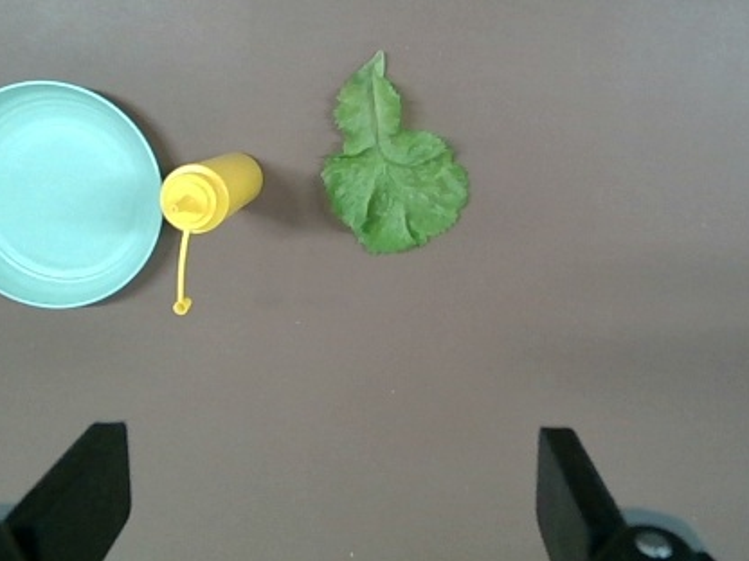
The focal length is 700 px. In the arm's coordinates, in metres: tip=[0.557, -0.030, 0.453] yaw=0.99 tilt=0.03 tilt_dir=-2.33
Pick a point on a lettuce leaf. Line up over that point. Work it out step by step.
Lettuce leaf: pixel (395, 182)
Spot straight below the gripper: (384, 202)
Gap right in the picture ≈ 0.010 m
Gap up in the picture ≈ 0.018 m
Picture right, in the arm's axes = (cos(yaw), sin(yaw)) = (cos(0.99), sin(0.99)) = (0.549, 0.836)
Picture up, in the arm's axes = (-sin(yaw), cos(yaw)) = (-0.836, 0.549)
Move = gap right · picture right + gap up · picture up = 0.010 · (0.549, 0.836) + 0.018 · (-0.836, 0.549) = (-0.010, 0.018) m
New position = tip + move = (0.557, -0.030) + (-0.010, 0.018) = (0.547, -0.012) m
Distance to move = √((-0.010)² + 0.018²) = 0.021 m
Lined up before moving (within 0.02 m)? 0.021 ≥ 0.02, so no
